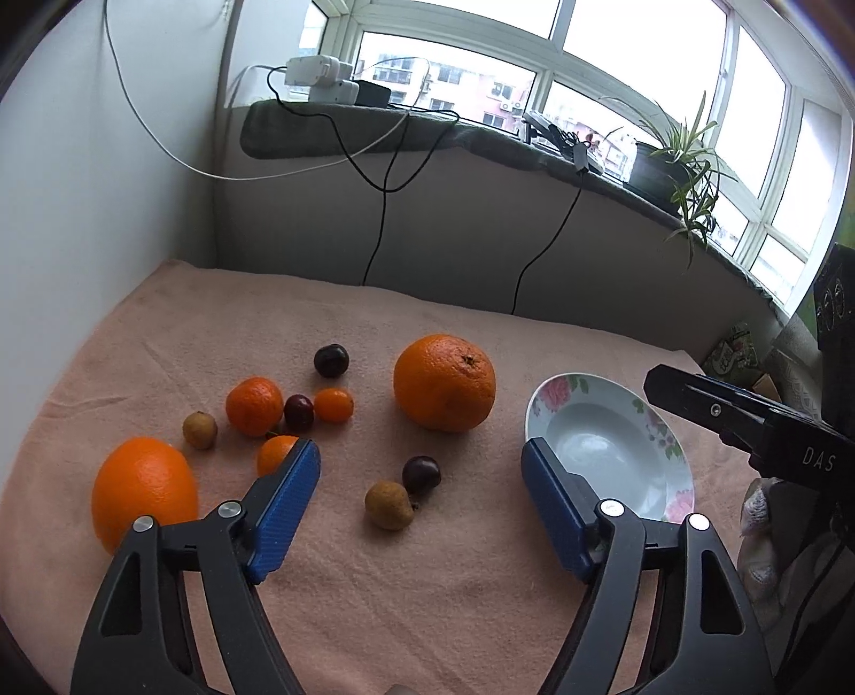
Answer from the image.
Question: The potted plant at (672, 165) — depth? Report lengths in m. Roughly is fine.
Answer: Looks like 0.37 m.

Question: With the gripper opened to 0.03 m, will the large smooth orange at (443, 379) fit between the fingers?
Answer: no

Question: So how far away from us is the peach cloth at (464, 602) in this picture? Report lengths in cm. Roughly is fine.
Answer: I'd estimate 15 cm.

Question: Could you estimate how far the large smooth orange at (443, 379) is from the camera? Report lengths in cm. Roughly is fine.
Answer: I'd say 21 cm.

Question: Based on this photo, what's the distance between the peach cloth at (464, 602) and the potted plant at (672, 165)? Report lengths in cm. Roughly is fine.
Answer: Roughly 67 cm in a straight line.

